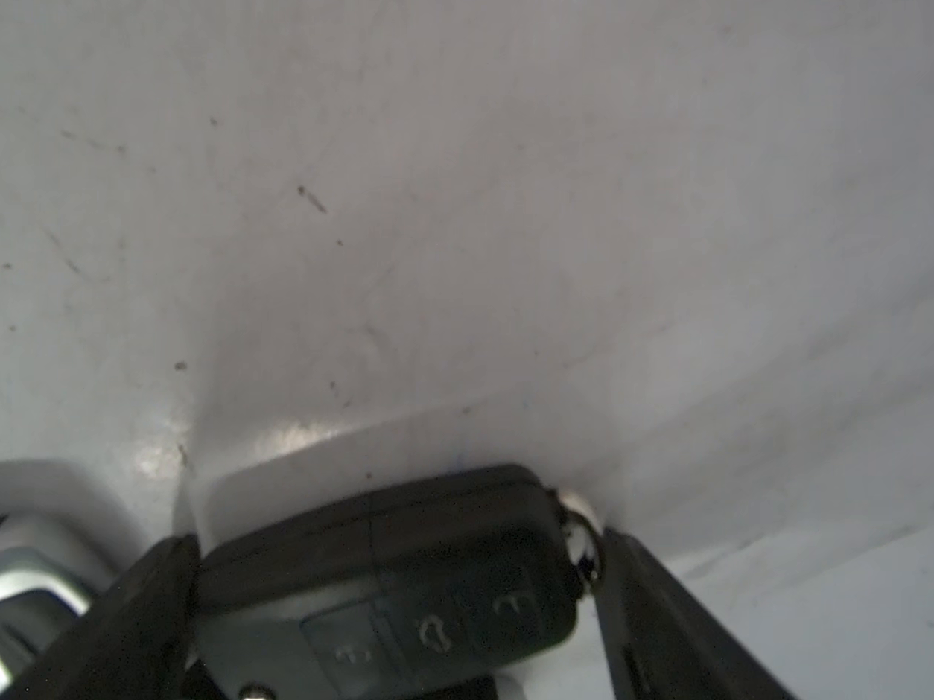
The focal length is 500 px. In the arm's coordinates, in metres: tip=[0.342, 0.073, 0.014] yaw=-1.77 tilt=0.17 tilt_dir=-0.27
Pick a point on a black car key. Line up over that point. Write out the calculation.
Black car key: pixel (418, 584)
Going straight down, the gripper lands at: (401, 565)
Offset right in the picture ≈ 0.003 m
Offset up in the picture ≈ 0.013 m, after correcting for the viewing angle (in raw pixels, the point is below the landing spot)
Picture right, in the arm's axes = (cos(yaw), sin(yaw)) = (cos(-1.77), sin(-1.77)) = (-0.198, -0.980)
Picture up, in the arm's axes = (-sin(yaw), cos(yaw)) = (0.980, -0.198)
Move = offset right × picture right + offset up × picture up = 0.003 × (-0.198, -0.980) + 0.013 × (0.980, -0.198) = (0.012, -0.006) m
Target = tip + move = (0.342, 0.073) + (0.012, -0.006) = (0.354, 0.067) m
Length of the move = √(0.012² + (-0.006)²) = 0.013 m
Lined up before the move (within 0.02 m)? 0.013 < 0.02, so yes
